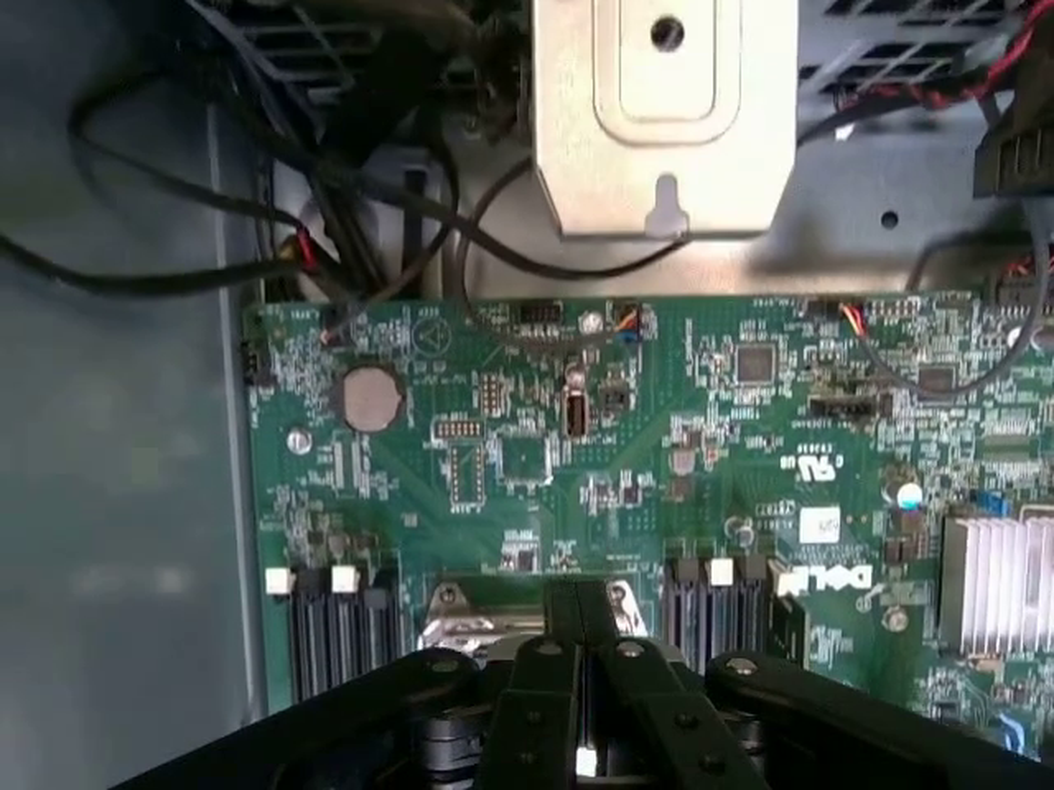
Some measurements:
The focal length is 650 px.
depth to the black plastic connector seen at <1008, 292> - 19.8 centimeters
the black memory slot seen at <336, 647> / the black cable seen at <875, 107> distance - 23.1 centimeters
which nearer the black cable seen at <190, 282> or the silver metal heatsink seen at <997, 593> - The black cable
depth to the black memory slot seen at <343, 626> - 21.5 centimeters
